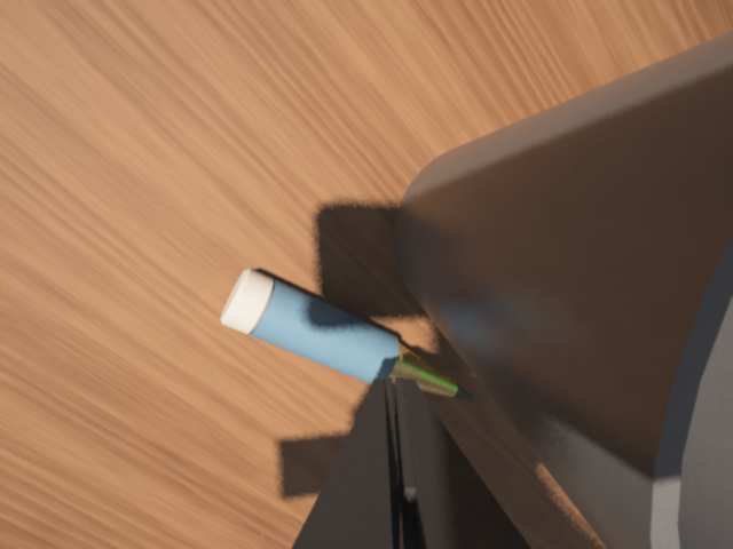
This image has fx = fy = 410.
camera to the cup seen at (599,292) distance pls
Tell me briefly.
Looks like 41 millimetres.
camera to the marker seen at (326,335) distance pls
Tell me briefly.
Looks like 119 millimetres.
camera to the spot at pixel (261,85) distance pls
Tell me briefly.
Looks like 115 millimetres.
camera to the spot at pixel (166,268) distance pls
Tell me briefly.
Looks like 120 millimetres.
camera to the spot at pixel (172,430) distance pls
Tell me briefly.
Looks like 132 millimetres.
How far sideways must you move the gripper to be aligned with the cup seen at (599,292)? Tell me briefly.
Best guess: 17 millimetres right.
Camera frame question: should the TCP go up or down to point at the cup seen at (599,292)? Tell me briefly.
It has to go up to point at the cup seen at (599,292).
